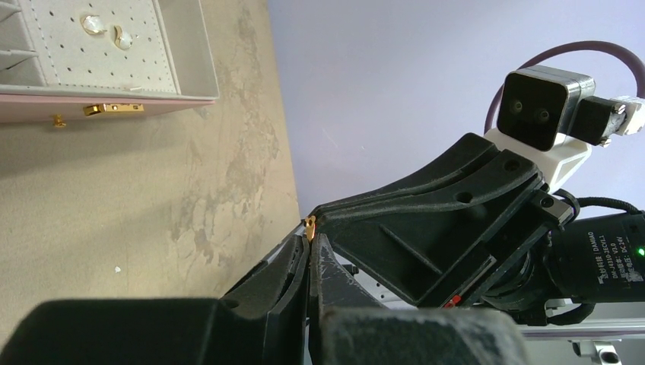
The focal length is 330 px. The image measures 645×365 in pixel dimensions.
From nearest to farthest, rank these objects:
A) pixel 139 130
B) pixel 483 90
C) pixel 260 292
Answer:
pixel 260 292, pixel 139 130, pixel 483 90

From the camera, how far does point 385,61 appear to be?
73.2 cm

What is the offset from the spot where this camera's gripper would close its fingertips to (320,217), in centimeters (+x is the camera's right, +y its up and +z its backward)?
(0.5, 1.0, -0.3)

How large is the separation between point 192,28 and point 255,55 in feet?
1.178

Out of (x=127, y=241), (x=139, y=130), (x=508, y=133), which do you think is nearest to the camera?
(x=508, y=133)

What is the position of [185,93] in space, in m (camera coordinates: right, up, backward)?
(-0.137, 0.089, -0.313)

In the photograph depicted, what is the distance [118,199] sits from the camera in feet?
0.940

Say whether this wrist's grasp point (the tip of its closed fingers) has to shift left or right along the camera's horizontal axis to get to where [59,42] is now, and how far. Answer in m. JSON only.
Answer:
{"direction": "left", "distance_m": 0.134}

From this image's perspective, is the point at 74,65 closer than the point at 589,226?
Yes

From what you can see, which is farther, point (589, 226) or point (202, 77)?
point (202, 77)

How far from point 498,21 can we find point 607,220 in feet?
2.042

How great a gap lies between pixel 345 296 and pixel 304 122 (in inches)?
28.77

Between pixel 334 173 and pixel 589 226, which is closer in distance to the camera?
pixel 589 226

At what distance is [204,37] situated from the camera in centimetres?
29.8

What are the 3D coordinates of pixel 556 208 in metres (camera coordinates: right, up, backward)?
(0.119, -0.012, -0.168)

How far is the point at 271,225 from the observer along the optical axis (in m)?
0.623

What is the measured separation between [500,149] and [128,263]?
1.023 feet

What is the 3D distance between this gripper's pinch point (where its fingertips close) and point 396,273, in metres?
0.059

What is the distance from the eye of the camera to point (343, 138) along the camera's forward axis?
77.4 centimetres

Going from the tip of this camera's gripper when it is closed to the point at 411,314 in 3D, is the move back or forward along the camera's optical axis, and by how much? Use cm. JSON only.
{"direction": "back", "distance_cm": 11.6}

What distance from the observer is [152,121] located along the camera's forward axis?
1.109 feet

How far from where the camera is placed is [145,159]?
0.323 meters

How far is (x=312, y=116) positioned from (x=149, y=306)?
76.7 cm

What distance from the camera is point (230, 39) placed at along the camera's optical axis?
1.761ft

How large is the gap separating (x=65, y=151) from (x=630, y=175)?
0.959 meters

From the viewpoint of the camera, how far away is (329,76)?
2.490 feet

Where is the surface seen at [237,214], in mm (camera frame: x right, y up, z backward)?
(-135, -44, -493)
